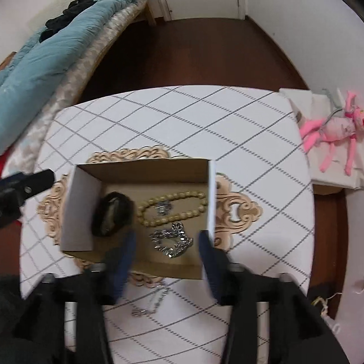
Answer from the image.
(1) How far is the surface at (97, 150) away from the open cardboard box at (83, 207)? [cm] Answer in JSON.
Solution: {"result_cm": 12.0}
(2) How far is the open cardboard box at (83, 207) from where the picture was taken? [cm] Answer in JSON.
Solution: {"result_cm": 21.1}
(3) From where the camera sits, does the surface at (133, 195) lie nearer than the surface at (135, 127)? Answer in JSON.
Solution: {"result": true}
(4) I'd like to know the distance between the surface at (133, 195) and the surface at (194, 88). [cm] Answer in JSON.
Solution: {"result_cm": 23.0}
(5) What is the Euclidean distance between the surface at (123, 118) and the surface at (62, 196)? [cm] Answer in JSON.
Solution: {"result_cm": 18.7}
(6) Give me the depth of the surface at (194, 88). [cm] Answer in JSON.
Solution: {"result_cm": 30.0}
